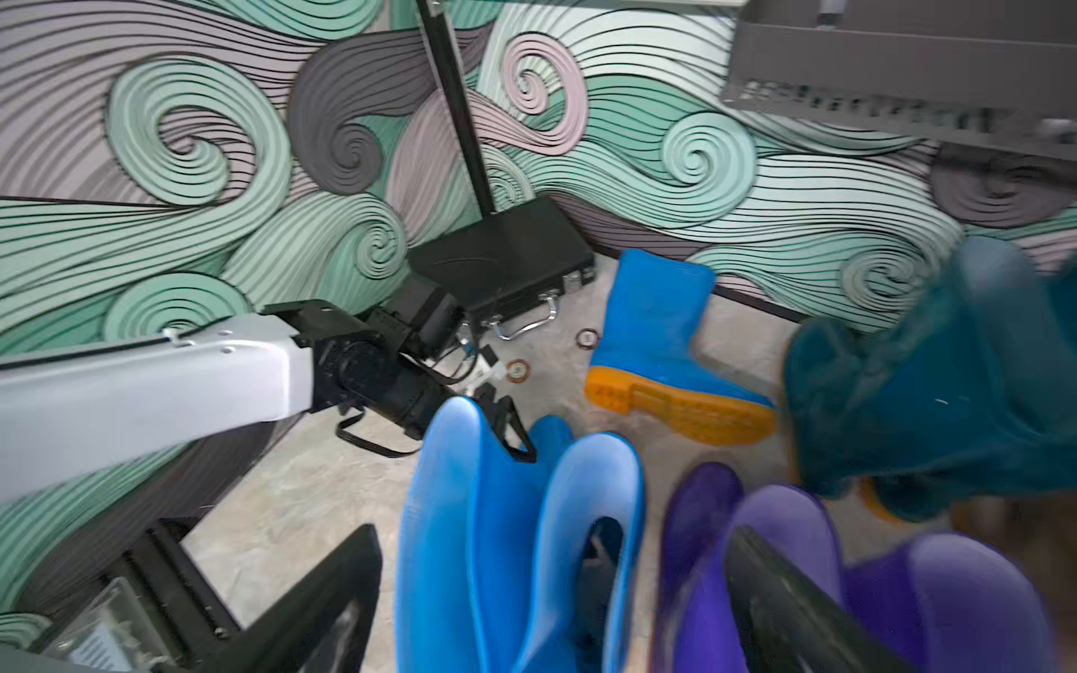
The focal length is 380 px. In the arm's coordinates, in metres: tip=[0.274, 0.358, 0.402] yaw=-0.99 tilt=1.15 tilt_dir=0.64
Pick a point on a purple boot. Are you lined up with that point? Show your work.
Purple boot: pixel (780, 524)
Spot straight below the gripper: (597, 634)
Error right in the picture ≈ 0.109 m
Error up in the picture ≈ 0.033 m
Picture right, in the arm's axes = (cos(yaw), sin(yaw)) = (cos(-0.99), sin(-0.99)) = (0.549, -0.836)
Picture up, in the arm's axes = (-sin(yaw), cos(yaw)) = (0.836, 0.549)
Move = error right · picture right + error up · picture up = 0.109 · (0.549, -0.836) + 0.033 · (0.836, 0.549) = (0.087, -0.073) m
Target = tip + move = (0.274, 0.358) + (0.087, -0.073) = (0.361, 0.285) m
Distance to move = √(0.087² + (-0.073)²) = 0.114 m
Lined up (within 0.02 m)? 0.114 ≥ 0.02, so no
